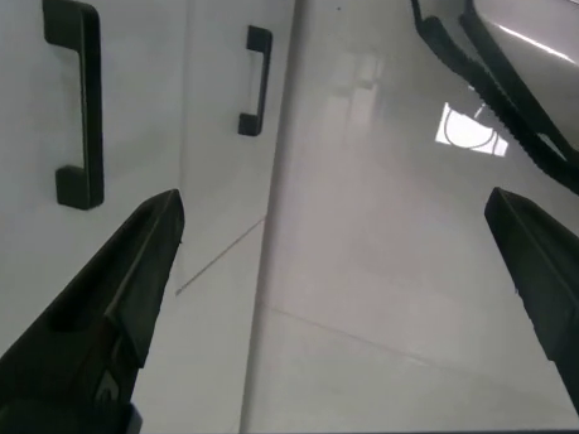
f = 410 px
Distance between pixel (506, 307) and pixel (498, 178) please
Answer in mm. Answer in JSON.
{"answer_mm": 195}
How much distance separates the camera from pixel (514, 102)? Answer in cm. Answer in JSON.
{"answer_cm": 33.3}
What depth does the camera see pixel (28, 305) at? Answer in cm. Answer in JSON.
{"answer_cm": 21.3}
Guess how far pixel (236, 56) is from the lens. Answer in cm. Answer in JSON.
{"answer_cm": 34.5}
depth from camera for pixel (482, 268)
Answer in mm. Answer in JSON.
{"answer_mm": 589}
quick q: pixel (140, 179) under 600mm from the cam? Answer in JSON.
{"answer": true}
